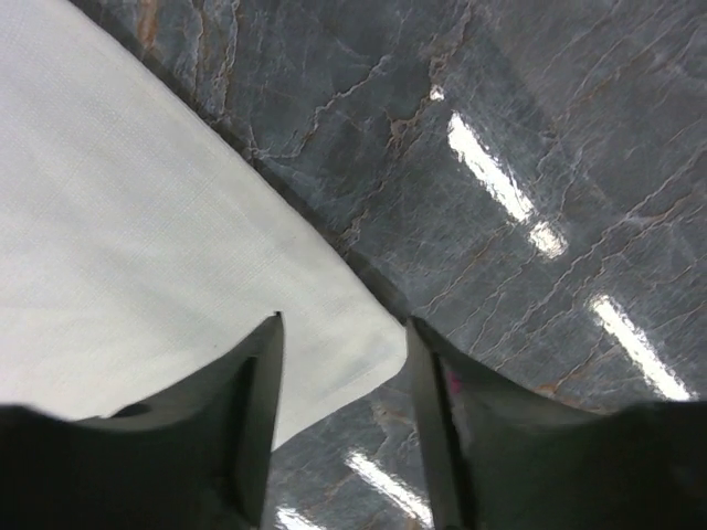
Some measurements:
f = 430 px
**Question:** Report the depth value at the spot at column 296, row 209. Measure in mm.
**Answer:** Maybe 167 millimeters.

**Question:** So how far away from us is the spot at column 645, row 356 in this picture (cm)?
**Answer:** 18.5 centimeters.

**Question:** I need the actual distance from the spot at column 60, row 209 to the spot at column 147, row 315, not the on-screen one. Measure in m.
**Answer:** Straight line: 0.056 meters.

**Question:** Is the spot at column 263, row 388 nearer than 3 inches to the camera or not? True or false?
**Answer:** false

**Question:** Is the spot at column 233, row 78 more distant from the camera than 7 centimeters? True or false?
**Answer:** true

